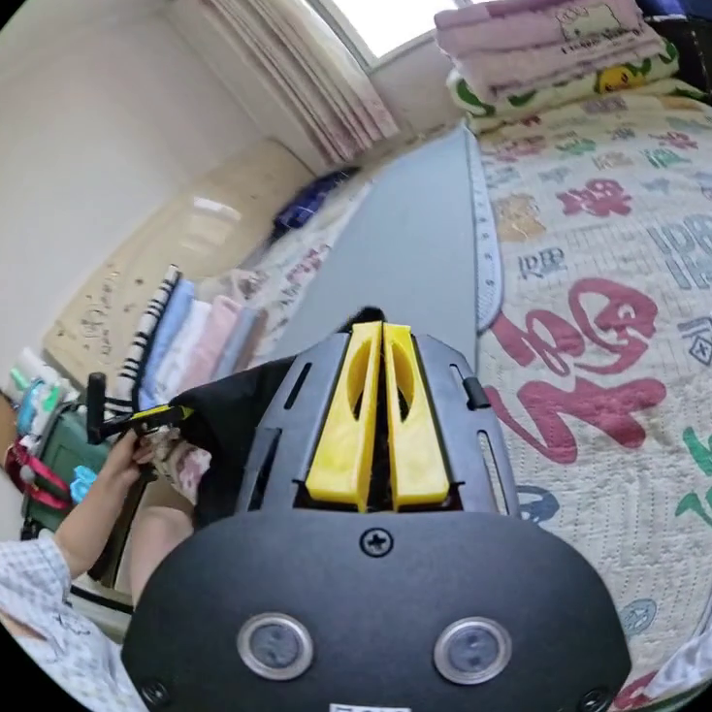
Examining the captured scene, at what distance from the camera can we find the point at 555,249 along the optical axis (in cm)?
45.3

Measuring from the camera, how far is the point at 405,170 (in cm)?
135.4

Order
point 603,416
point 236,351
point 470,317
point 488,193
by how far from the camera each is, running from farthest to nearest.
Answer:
point 236,351
point 488,193
point 470,317
point 603,416

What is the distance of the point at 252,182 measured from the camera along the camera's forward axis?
220.2 centimetres

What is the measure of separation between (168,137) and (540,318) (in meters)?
3.028

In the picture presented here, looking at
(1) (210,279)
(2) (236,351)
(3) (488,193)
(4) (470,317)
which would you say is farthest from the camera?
(1) (210,279)

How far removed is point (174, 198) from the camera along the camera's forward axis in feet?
5.745

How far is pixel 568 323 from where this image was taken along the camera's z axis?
366mm

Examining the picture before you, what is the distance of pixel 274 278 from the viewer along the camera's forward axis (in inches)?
58.06

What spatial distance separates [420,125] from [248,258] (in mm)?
1927

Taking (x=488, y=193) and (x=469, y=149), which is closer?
(x=488, y=193)

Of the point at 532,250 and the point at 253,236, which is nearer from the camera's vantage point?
the point at 532,250

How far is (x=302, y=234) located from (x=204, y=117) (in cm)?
186.0

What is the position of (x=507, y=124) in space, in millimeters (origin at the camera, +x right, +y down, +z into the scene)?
(799, -1235, 978)

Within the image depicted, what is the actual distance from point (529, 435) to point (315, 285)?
0.878 metres

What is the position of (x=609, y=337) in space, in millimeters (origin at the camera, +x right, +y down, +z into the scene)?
(391, -21, 306)

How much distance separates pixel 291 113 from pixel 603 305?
295.0 cm

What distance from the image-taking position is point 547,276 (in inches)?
17.12

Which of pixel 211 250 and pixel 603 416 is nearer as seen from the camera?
pixel 603 416

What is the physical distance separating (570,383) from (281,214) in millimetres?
2434

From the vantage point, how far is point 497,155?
852 mm

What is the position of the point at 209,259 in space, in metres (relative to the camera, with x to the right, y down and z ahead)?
(-1.186, -0.740, 1.919)

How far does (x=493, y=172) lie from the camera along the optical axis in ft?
2.578
